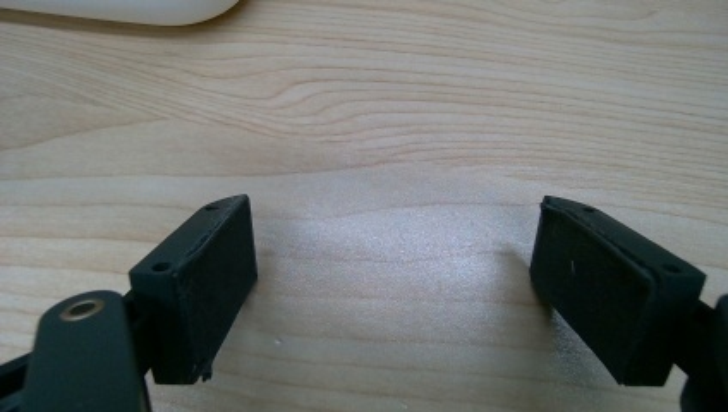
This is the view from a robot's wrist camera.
1. Please tell me the depth of the point at (71, 246) as seen from the camera. Round it. Use a full sentence.
Judging by eye, the point at (71, 246) is 4 in from the camera.
2. Is the distance from the camera to the point at (138, 170) greater than the distance to the point at (268, 57)? (yes/no)
no
3. What's the distance to the point at (273, 136) from the camera position? Round it. Use a full sentence.
The range from the camera to the point at (273, 136) is 5 in.
4. The point at (48, 301) vs the point at (699, 158), which is nearer the lens? Use a full sentence.
Of the point at (48, 301) and the point at (699, 158), nearest the camera position is the point at (48, 301).
5. How far from the camera would you say the point at (208, 224) is? Round it. Use a full sentence.
Looking through the camera, the point at (208, 224) is about 3 in away.
